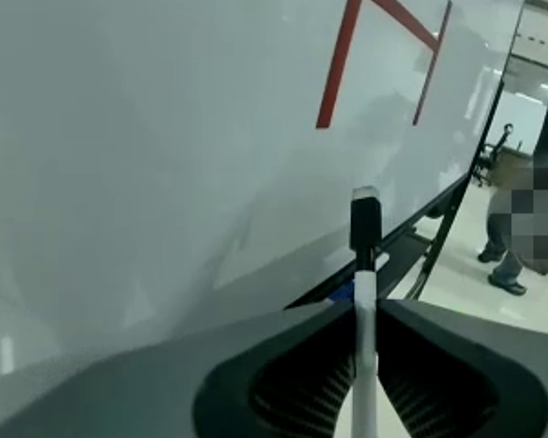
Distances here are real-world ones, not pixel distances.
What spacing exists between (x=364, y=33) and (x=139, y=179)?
12.5 cm

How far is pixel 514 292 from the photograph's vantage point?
147.2cm

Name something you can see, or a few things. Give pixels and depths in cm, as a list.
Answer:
- white whiteboard marker (362,329): 11.2 cm

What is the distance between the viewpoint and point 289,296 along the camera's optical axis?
19.9 cm

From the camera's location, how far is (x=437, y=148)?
1.039ft

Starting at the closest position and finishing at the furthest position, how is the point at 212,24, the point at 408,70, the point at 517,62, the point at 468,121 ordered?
the point at 212,24
the point at 408,70
the point at 468,121
the point at 517,62

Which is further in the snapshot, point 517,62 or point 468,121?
point 517,62

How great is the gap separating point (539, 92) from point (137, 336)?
5.090 metres

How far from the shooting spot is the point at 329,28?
0.342ft

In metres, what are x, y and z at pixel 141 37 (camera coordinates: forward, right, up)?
(0.067, -0.039, 0.047)

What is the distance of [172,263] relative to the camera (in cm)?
11.5

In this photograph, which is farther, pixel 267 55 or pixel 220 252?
pixel 220 252

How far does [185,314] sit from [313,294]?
0.117m

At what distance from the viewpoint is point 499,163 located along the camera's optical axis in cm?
308.6

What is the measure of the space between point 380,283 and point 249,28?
24.0 cm

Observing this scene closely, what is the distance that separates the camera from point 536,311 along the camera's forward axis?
4.368 feet

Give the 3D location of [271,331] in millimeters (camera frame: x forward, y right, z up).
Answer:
(89, -2, -36)

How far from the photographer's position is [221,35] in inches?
3.15
